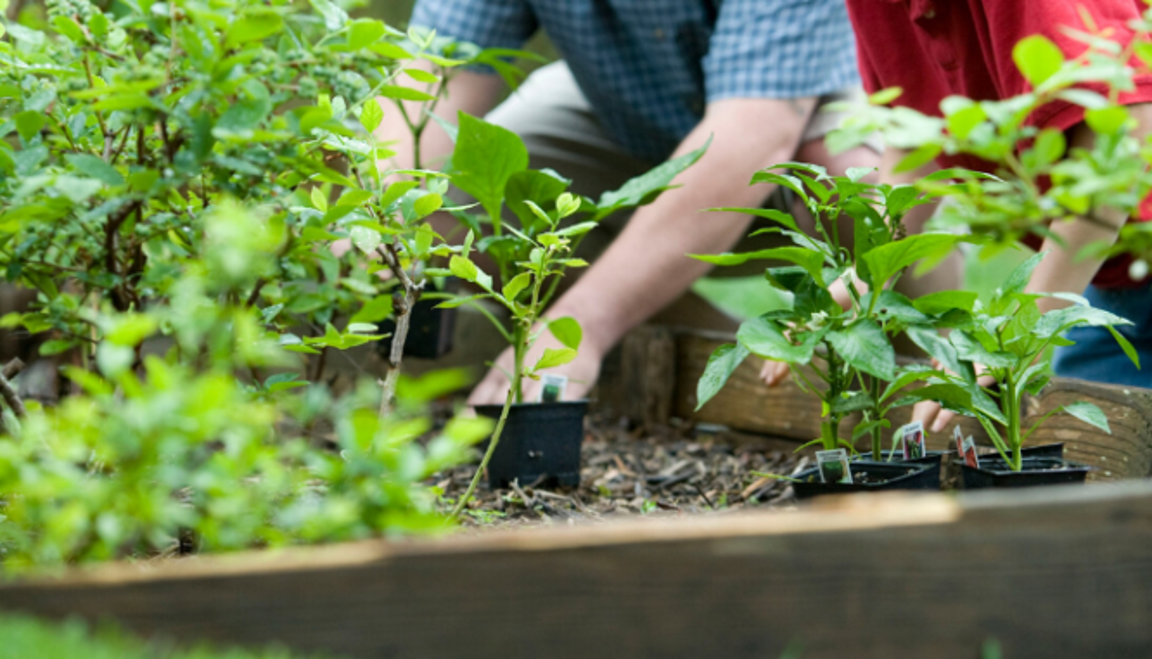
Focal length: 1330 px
The distance from the camera to the black plastic pot at (872, 467) is 102.4 centimetres.
The estimated length of the black plastic pot at (872, 467) is 11.0 centimetres.
